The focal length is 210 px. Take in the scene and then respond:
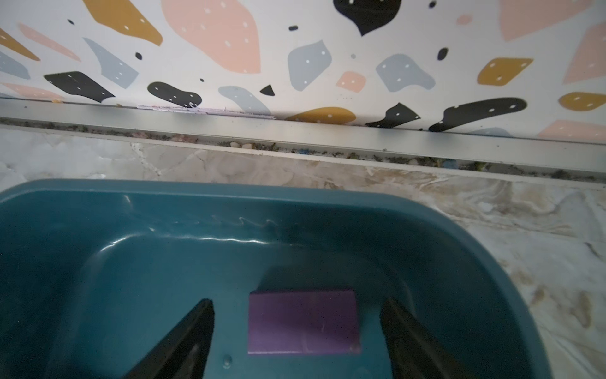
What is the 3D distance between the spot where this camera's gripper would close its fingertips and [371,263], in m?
0.06

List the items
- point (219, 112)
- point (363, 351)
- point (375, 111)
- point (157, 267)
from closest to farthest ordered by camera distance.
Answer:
1. point (363, 351)
2. point (157, 267)
3. point (375, 111)
4. point (219, 112)

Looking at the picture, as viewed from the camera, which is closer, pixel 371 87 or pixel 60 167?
pixel 371 87

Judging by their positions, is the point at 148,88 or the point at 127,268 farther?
the point at 148,88

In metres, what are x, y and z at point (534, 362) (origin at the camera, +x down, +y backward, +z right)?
(0.049, -0.064, 0.071)

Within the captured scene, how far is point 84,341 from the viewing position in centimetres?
13.5

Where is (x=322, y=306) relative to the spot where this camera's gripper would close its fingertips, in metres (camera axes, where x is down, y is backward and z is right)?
(0.011, -0.024, 0.012)

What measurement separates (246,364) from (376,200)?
0.395 feet

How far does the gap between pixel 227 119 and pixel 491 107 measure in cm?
21.2

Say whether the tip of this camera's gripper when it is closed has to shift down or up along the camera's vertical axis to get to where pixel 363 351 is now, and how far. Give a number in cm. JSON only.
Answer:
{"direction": "down", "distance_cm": 3.8}

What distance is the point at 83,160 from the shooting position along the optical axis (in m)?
0.18

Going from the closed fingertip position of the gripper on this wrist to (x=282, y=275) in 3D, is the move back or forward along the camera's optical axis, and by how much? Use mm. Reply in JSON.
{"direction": "forward", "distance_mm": 43}

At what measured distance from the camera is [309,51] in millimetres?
135

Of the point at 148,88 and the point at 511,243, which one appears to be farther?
the point at 148,88

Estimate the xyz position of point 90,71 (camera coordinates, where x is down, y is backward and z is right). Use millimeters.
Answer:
(-94, -183, -180)

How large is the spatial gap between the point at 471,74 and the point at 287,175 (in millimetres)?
132

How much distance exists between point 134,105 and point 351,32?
0.22 m

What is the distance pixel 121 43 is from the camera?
153mm

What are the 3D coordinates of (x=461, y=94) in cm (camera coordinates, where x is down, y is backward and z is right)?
(-6.0, -14.6, 11.1)

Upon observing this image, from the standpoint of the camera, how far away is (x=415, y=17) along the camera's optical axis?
0.358ft

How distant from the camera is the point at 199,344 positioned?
82mm

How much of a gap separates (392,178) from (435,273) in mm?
67

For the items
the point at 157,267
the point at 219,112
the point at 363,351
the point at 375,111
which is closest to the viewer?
the point at 363,351

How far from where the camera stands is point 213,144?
19.8cm

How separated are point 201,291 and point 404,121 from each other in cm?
19.4

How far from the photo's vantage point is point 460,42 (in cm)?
11.6

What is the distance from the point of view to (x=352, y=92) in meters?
0.16
